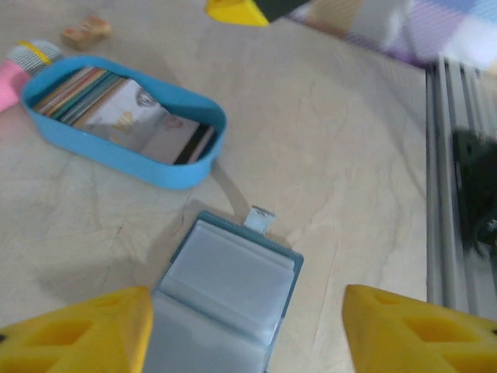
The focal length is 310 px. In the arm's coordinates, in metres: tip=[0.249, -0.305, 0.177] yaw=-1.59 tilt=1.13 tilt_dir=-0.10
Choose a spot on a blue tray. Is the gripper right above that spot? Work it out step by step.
Blue tray: pixel (183, 102)
Going straight down, the gripper lands at: (208, 369)
Gap right in the picture ≈ -0.046 m
Gap up in the picture ≈ 0.245 m
Picture right, in the arm's axes = (cos(yaw), sin(yaw)) = (cos(-1.59), sin(-1.59)) = (-0.019, -1.000)
Picture up, in the arm's axes = (-sin(yaw), cos(yaw)) = (1.000, -0.019)
Move = gap right · picture right + gap up · picture up = -0.046 · (-0.019, -1.000) + 0.245 · (1.000, -0.019) = (0.246, 0.041) m
Target = tip + move = (0.249, -0.305) + (0.246, 0.041) = (0.495, -0.264) m
Length of the move = √(0.246² + 0.041²) = 0.249 m
Lined up (within 0.02 m)? 0.249 ≥ 0.02, so no
